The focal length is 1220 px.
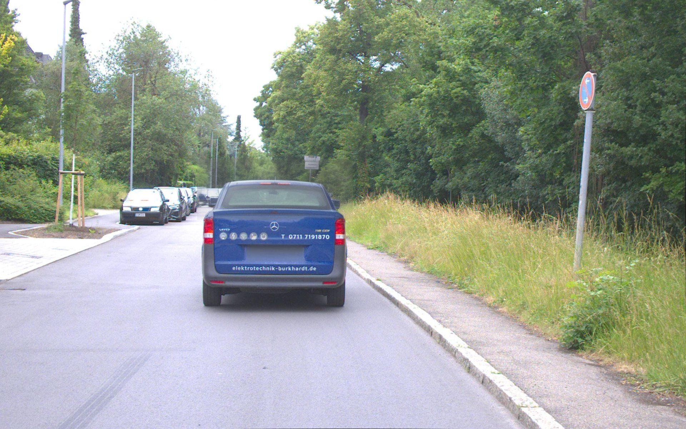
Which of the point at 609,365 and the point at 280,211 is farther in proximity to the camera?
the point at 280,211

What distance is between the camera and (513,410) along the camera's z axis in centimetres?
876

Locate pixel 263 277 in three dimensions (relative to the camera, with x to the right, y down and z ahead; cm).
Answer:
(-94, 81, 1481)

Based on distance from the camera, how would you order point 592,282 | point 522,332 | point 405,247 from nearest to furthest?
point 592,282
point 522,332
point 405,247

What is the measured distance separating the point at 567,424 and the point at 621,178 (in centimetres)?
2302

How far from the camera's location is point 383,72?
64300 millimetres

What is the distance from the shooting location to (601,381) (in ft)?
34.4

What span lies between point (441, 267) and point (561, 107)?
40.6ft

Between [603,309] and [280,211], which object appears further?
[280,211]

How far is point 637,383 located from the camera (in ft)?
33.9

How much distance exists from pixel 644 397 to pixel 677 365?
669mm

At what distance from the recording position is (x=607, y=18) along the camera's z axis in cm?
3459

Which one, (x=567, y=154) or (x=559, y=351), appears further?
(x=567, y=154)

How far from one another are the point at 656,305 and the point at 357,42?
5586 centimetres

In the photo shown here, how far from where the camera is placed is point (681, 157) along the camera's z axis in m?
27.4

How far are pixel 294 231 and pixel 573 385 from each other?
5.33 m

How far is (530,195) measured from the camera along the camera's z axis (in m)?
48.4

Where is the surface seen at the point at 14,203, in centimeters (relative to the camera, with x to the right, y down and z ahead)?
(-1105, -22, 4142)

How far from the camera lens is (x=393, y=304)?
58.9ft

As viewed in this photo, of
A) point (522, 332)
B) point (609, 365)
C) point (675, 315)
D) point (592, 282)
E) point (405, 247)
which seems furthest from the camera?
point (405, 247)

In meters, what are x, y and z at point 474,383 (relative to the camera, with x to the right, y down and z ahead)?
(1.15, 1.48, 10.57)

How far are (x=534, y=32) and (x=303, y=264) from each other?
76.0 ft

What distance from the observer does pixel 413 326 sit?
15.0m
